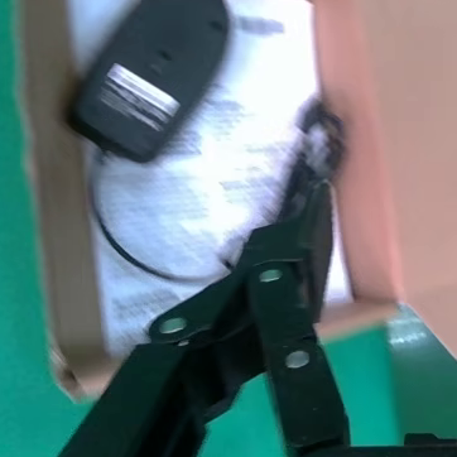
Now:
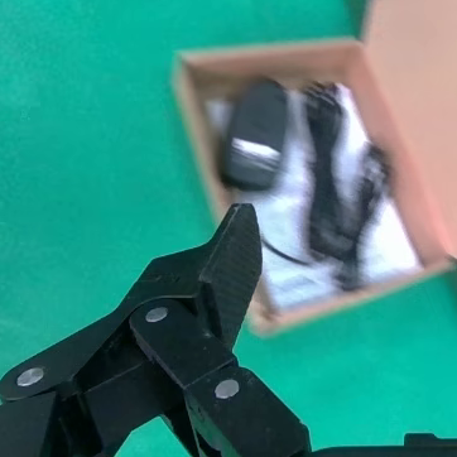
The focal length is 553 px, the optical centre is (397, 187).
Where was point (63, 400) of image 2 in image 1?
on the gripper
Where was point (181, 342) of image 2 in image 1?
on the gripper
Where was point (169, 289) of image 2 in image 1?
on the gripper
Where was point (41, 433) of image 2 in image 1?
on the gripper
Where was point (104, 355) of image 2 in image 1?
on the gripper
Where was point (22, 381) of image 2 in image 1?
on the gripper
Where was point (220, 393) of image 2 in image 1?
on the gripper
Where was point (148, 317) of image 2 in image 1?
on the gripper
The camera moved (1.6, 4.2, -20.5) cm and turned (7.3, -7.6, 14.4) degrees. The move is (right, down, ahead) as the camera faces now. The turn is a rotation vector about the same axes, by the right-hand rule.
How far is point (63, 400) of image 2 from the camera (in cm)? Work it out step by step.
Match in image 1: it moves with the camera, so can't triangulate
Depth ≈ 8.5 cm
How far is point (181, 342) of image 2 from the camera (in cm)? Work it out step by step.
Match in image 1: it moves with the camera, so can't triangulate
Depth ≈ 9.2 cm
